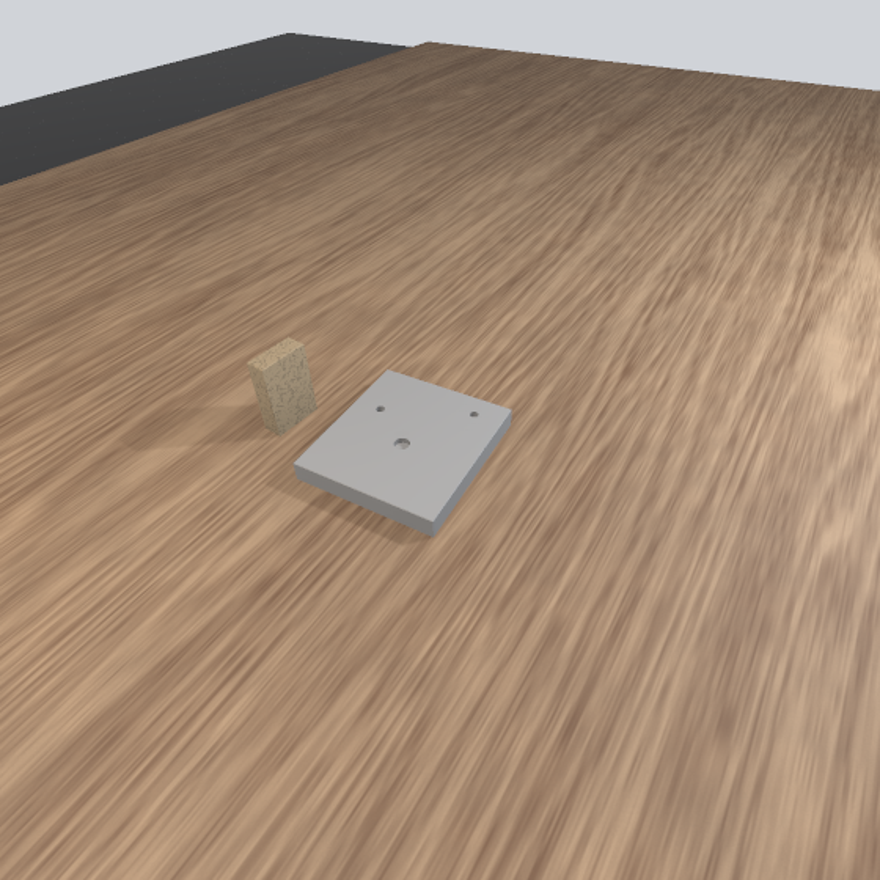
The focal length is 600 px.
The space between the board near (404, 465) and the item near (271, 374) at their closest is 3.1 cm.
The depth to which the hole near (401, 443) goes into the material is 0.4 cm.
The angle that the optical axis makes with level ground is 43 degrees.
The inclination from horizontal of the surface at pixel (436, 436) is 0 degrees.
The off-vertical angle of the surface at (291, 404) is 0 degrees.
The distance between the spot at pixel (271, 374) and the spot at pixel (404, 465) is 10.9 cm.
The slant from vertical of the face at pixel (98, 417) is 90 degrees.
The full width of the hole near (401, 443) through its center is 1.1 cm.
